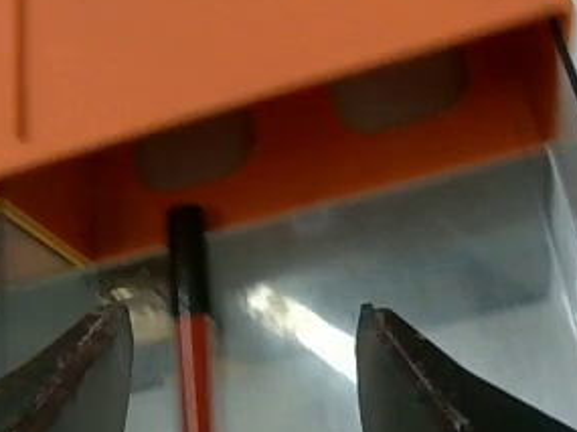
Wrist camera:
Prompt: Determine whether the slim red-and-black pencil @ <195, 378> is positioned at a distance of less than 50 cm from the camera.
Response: Yes.

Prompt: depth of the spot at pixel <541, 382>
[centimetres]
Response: 38.1 cm.

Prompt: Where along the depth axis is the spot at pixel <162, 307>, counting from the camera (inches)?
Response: 11.8 in.

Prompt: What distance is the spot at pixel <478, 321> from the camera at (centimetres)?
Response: 40.0 cm.

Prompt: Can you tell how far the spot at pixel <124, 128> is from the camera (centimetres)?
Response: 21.1 cm.

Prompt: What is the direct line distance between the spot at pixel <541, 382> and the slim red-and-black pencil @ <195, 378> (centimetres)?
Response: 20.1 cm.

